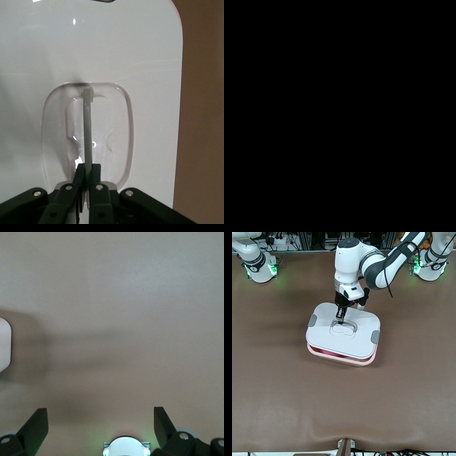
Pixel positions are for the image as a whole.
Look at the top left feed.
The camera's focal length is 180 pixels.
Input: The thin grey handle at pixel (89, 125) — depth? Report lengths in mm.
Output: ~152 millimetres
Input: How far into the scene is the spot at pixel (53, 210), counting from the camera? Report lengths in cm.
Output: ~8.8 centimetres
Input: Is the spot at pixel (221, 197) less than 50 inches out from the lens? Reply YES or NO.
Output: YES
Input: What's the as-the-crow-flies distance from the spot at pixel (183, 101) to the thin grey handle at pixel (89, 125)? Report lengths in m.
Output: ~0.355 metres
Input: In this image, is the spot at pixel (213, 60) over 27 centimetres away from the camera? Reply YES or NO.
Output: YES
